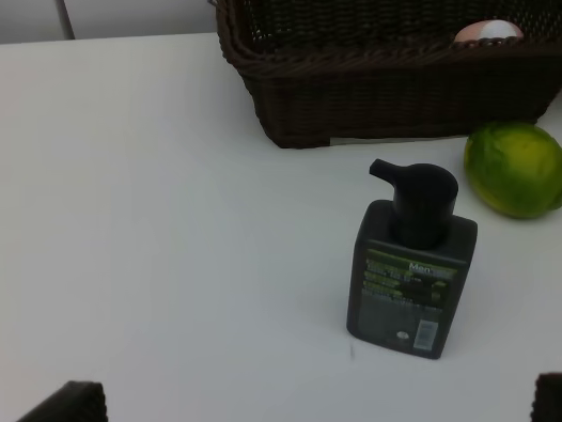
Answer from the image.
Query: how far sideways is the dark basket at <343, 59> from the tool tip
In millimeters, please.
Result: It comes to 29 millimeters to the right.
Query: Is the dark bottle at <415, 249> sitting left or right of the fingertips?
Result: Right, as far as I can tell.
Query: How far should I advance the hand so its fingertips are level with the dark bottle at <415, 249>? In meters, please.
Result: Roughly 0.214 meters.
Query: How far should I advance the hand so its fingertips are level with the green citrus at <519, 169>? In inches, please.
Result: Approx. 13.4 inches.
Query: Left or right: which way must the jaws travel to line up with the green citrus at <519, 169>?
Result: Right, as far as I can tell.
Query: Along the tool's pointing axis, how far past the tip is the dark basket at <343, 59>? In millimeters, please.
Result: The dark basket at <343, 59> is 368 millimeters ahead.
